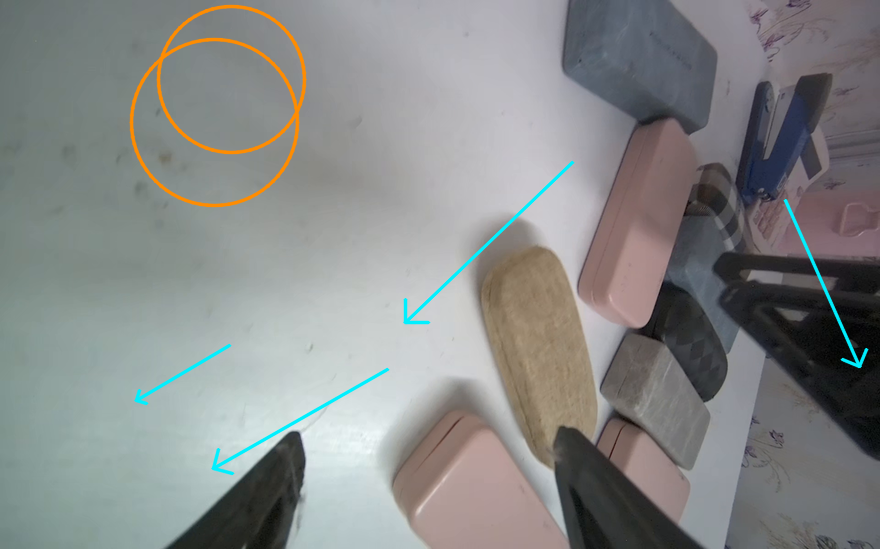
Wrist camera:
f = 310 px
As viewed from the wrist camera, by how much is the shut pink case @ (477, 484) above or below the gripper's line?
Shift 10.4 centimetres down to line up.
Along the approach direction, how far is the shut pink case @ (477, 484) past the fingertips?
4.9 centimetres or so.
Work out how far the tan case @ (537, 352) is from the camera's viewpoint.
Roughly 20.1 centimetres from the viewpoint.
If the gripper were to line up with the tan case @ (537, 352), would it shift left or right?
Should be right.
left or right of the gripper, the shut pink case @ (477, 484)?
I'd say right.
